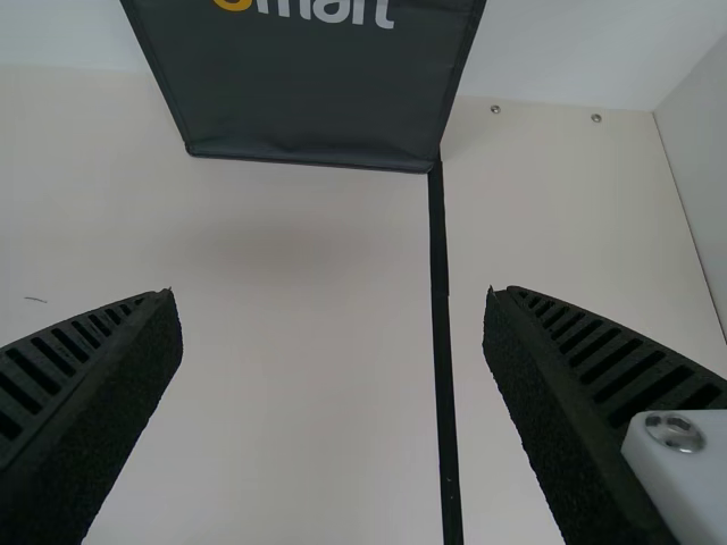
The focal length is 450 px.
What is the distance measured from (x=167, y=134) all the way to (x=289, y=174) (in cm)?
15.9

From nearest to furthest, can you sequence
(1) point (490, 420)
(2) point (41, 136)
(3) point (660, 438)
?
1. (3) point (660, 438)
2. (1) point (490, 420)
3. (2) point (41, 136)

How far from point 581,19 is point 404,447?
1.667ft

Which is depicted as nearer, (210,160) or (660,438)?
(660,438)

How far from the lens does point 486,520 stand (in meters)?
0.389

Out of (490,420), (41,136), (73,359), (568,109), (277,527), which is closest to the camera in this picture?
(73,359)

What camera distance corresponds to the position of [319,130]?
48.8cm

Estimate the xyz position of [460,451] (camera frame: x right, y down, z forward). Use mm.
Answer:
(89, 166, 412)

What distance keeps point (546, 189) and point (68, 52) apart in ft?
2.045

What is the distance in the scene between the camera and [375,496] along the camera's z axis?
0.390m

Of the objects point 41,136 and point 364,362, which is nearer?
point 364,362

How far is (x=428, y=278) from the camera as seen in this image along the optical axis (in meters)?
0.484

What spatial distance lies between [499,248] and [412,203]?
0.111m

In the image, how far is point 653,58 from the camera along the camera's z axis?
0.549m

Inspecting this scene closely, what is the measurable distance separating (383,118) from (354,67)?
7.1cm

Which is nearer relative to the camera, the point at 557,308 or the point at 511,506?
the point at 557,308

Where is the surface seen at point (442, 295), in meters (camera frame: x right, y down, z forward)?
(0.083, 0.025, 0.477)

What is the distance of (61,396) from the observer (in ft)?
0.242

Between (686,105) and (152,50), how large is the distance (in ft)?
2.059

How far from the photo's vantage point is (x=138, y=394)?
0.301 feet

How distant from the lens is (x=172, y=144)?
53.3 centimetres

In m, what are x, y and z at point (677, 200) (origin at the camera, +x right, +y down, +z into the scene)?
(0.398, -0.091, 0.561)

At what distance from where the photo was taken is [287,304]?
45.9 centimetres
